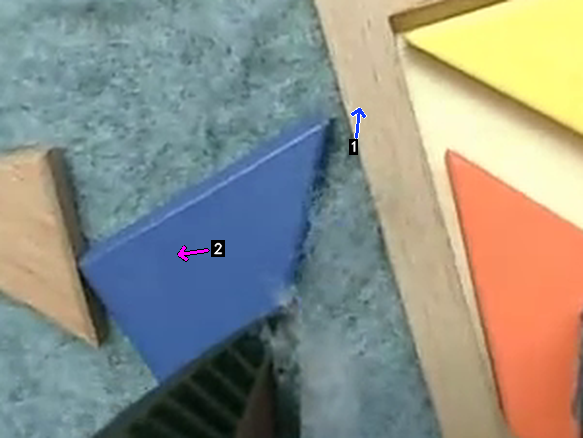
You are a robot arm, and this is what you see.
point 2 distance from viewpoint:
5.5 inches
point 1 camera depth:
5.3 inches
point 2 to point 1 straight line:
1.4 inches
